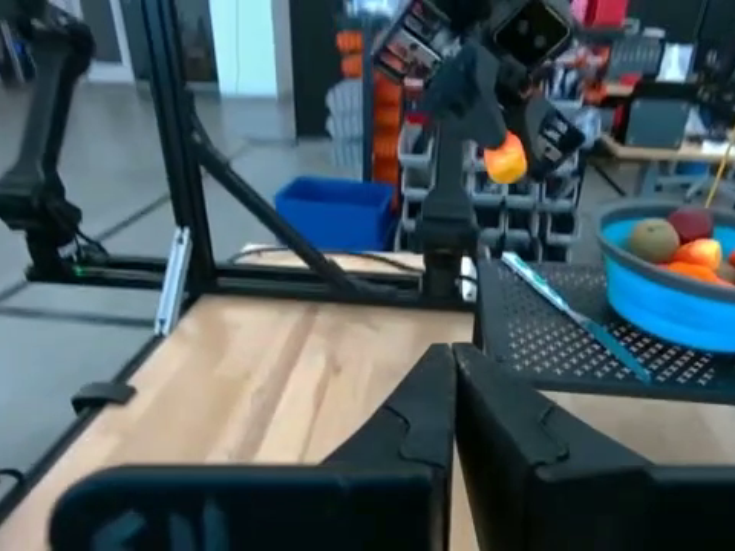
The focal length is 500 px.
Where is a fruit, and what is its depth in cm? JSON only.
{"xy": [654, 242], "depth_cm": 45.6}
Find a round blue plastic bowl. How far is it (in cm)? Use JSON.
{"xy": [712, 319], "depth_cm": 38.3}
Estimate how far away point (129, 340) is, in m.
2.10
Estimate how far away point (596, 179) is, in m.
4.07
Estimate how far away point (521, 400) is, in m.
0.08
